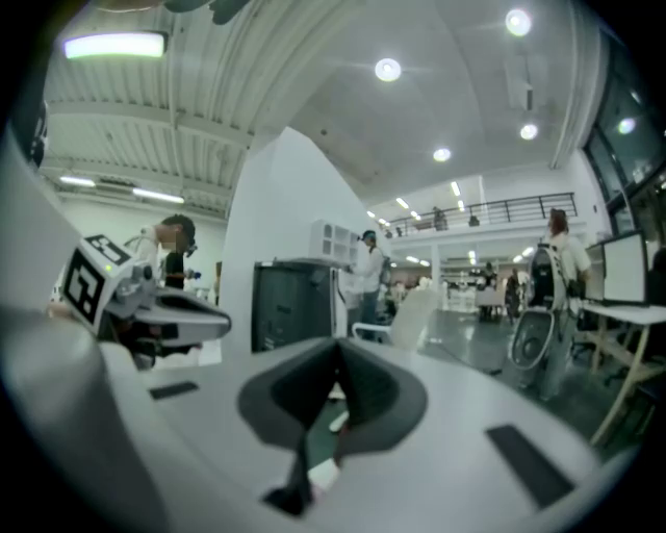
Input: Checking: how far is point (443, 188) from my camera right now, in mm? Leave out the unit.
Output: 4989
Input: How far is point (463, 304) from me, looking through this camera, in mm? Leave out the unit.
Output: 4222
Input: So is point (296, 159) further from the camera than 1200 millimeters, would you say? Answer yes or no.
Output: Yes.
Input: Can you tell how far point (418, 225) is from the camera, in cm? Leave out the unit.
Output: 530.5
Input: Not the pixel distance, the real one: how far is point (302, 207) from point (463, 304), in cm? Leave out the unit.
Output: 554.3
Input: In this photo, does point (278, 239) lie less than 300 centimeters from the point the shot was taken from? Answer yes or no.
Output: Yes.
